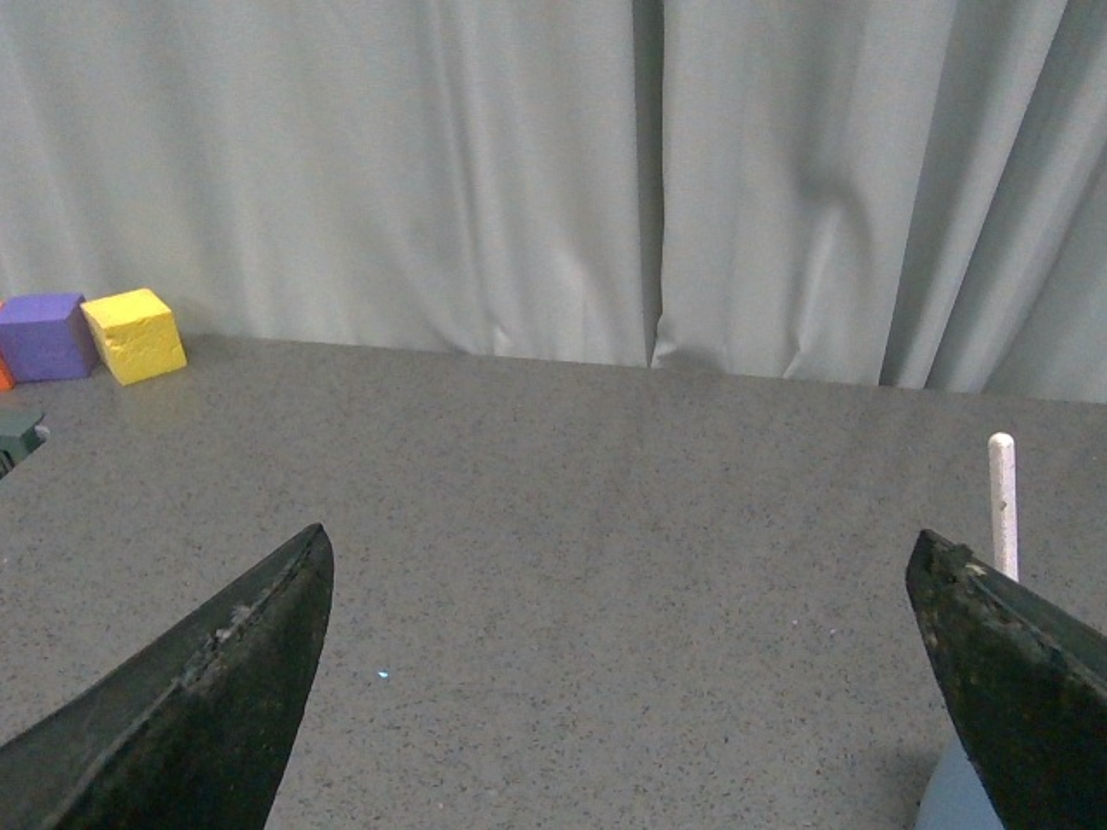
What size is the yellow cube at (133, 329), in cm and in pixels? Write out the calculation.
True size ≈ 8.3 cm
Edge pixels: (122, 292), (149, 380)
Size in the image = √((149 − 122)² + (380 − 292)²) = 92 px
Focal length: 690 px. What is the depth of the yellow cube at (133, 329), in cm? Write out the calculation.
Distance = focal length × true size / size in the image = 690 × 8.3 / 92 = 62.3 cm
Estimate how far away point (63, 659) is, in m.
0.387
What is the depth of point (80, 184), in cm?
60.2
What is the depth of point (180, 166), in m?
0.596
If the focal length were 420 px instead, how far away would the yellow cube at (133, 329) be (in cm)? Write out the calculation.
Distance = focal length × true size / size in the image = 420 × 8.3 / 92 = 37.9 cm
